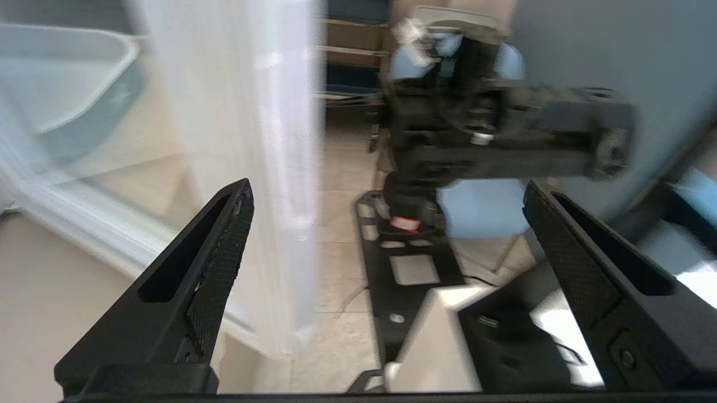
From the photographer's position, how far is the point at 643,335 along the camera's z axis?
0.074 m

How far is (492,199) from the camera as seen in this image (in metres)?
1.250

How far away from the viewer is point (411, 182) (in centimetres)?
51.9

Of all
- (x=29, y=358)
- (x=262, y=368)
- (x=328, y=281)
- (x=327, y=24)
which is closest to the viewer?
(x=29, y=358)

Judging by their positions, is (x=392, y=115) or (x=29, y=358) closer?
(x=29, y=358)

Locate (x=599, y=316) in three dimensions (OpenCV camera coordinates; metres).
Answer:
(0.059, 0.027, 0.088)

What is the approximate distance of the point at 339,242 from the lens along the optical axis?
1.561 m

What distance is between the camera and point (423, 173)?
50.5cm

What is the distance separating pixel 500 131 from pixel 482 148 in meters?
0.031

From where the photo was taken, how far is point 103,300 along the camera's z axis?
0.364 m

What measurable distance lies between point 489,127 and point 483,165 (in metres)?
0.058

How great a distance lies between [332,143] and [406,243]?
4.903ft

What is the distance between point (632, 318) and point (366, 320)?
4.315ft

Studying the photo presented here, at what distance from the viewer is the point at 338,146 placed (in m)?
2.007

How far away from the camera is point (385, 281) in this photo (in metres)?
0.543

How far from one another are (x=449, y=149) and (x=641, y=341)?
16.71 inches

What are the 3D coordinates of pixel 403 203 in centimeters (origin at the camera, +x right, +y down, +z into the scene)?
(6.8, -0.2, 55.3)

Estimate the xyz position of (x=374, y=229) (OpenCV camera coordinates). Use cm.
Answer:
(2.6, 4.2, 60.3)

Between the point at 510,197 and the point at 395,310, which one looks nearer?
the point at 395,310

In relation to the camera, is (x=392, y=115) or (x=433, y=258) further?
(x=433, y=258)

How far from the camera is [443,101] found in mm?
448

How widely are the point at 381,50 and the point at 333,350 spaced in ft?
4.719

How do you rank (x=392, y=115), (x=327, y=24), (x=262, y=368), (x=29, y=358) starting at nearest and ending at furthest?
1. (x=29, y=358)
2. (x=392, y=115)
3. (x=262, y=368)
4. (x=327, y=24)
